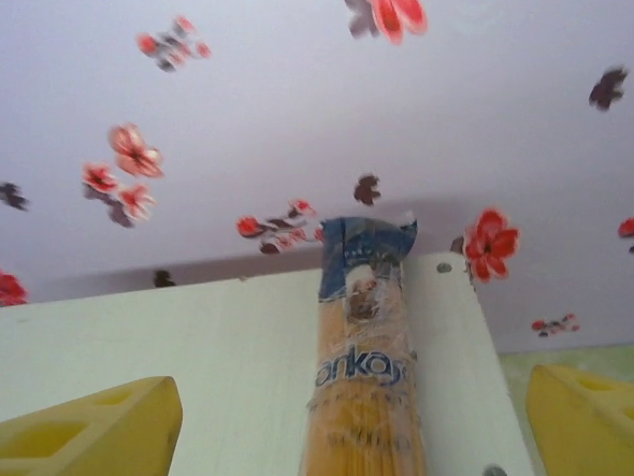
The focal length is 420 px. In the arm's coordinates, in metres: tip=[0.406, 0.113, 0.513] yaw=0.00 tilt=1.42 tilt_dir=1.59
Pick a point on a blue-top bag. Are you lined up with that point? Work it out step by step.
Blue-top bag: at (362, 376)
Going straight down, the gripper lands: below the image
Gap right in the image: about -0.013 m
Gap up in the image: about 0.090 m
Image right, in the arm's axes = (cos(yaw), sin(yaw)) = (cos(0.00), sin(0.00)) = (1.000, 0.000)
Image up, in the arm's axes = (-sin(yaw), cos(yaw)) = (0.000, 1.000)
Move = gap right * image right + gap up * image up = -0.013 * (1.000, 0.000) + 0.090 * (0.000, 1.000) = (-0.013, 0.090) m
Target = tip + move = (0.406, 0.113) + (-0.013, 0.090) = (0.393, 0.203) m
Length of the move = sqrt((-0.013)^2 + 0.090^2) = 0.091 m
Lined up (within 0.02 m)? 0.091 >= 0.02, so no
